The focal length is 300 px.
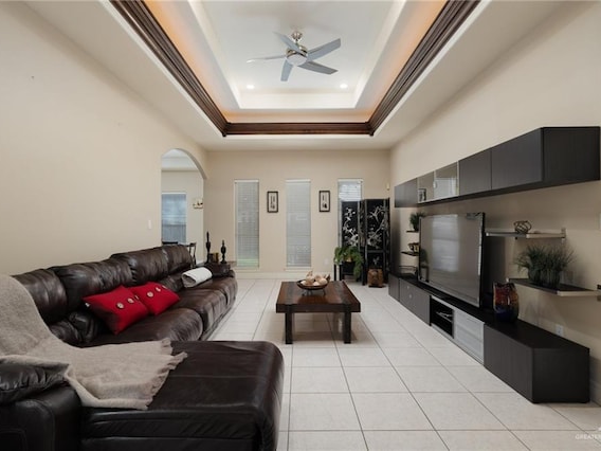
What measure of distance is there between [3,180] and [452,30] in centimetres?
385

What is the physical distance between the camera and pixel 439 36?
2943mm

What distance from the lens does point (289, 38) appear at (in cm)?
341

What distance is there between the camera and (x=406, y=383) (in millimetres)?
2371

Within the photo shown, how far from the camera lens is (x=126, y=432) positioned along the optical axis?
1.31m

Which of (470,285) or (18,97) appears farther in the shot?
(470,285)

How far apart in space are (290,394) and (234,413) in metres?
1.01

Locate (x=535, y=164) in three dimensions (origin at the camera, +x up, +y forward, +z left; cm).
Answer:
(43, 214, -167)

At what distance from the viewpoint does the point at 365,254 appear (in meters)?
6.19

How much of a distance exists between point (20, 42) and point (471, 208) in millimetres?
4538

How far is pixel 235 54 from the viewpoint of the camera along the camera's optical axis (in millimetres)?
4030

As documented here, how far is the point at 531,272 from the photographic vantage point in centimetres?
238

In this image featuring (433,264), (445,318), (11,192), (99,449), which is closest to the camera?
(99,449)

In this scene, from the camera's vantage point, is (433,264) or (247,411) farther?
(433,264)

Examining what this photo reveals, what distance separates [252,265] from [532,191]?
553 centimetres

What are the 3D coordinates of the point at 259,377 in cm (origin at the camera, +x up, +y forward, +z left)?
(-81, 159, 22)

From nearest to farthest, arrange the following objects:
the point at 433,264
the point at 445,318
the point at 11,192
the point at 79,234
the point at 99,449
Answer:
the point at 99,449 < the point at 11,192 < the point at 79,234 < the point at 445,318 < the point at 433,264

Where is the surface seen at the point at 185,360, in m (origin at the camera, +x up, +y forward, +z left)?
(-0.80, 1.76, 0.68)

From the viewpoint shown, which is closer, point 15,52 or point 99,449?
point 99,449

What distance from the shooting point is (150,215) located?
428 cm

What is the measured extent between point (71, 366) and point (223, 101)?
4.58 m

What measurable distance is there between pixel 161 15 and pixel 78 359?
3155 millimetres

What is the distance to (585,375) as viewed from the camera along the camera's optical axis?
208 centimetres
